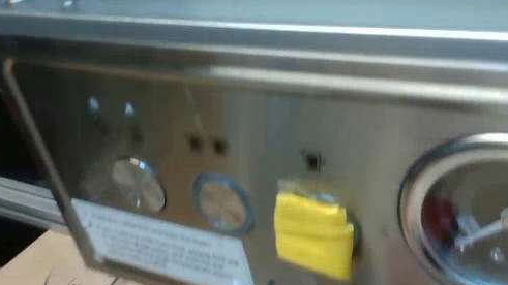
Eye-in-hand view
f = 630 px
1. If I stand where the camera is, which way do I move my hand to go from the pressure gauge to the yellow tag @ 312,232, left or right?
left
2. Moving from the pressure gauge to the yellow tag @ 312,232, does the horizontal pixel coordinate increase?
no
